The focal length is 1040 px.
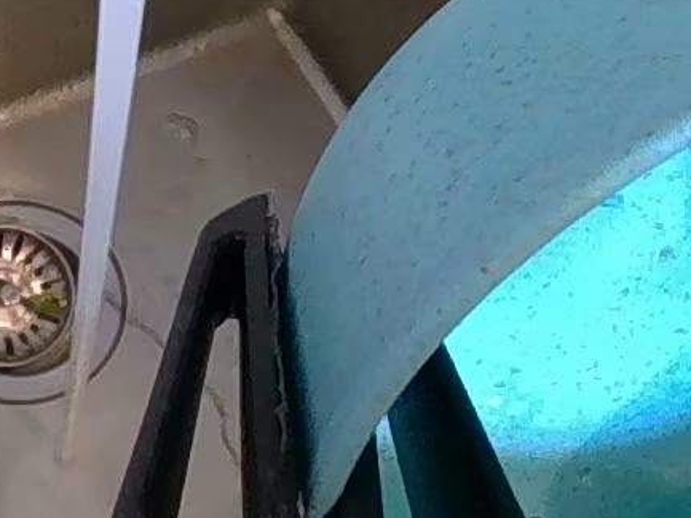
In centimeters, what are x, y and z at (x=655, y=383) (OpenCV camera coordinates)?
(5.1, 2.1, 18.6)

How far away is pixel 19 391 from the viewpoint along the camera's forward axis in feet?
1.651

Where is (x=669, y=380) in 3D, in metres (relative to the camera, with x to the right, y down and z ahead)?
(0.054, 0.021, 0.186)

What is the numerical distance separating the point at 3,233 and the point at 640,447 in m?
0.413

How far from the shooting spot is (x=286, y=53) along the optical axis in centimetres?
63.9

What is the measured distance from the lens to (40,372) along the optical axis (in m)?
0.511

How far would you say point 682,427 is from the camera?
0.188 meters

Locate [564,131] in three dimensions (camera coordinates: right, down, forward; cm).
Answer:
(1.8, -1.1, 9.1)

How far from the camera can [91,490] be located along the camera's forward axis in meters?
0.503

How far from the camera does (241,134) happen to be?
61.0 centimetres

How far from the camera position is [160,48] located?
0.603m

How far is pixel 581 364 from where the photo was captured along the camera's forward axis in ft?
0.598

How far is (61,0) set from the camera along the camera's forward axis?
506mm
